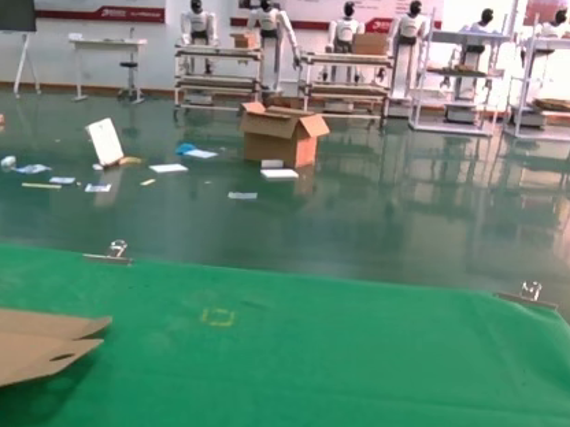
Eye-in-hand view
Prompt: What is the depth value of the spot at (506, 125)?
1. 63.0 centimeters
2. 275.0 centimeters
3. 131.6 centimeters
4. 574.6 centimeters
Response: 4

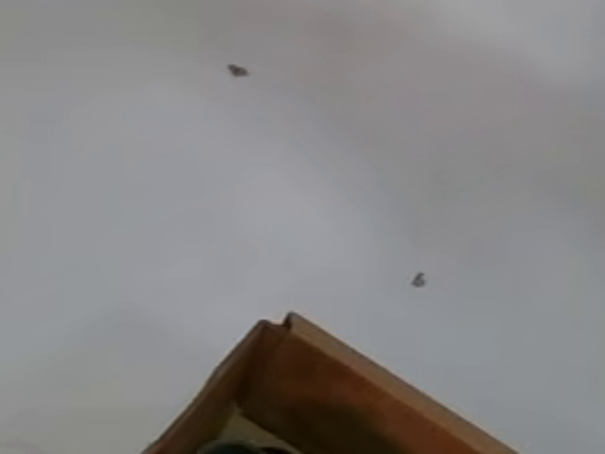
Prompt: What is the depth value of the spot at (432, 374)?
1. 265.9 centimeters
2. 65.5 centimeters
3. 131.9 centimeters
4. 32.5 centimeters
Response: 4

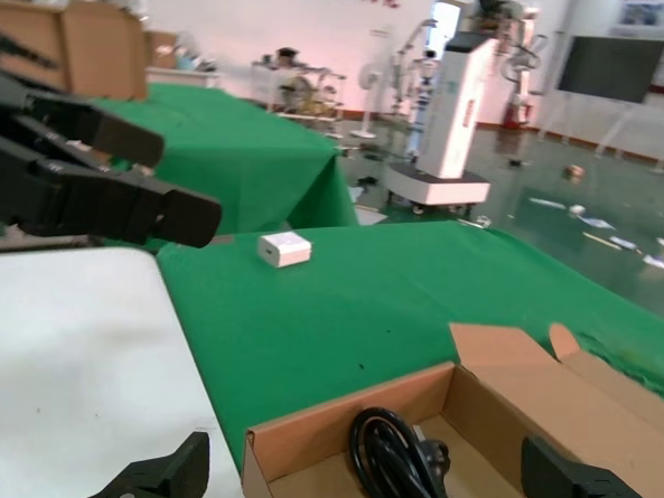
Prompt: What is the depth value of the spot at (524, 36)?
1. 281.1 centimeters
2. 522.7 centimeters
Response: 1

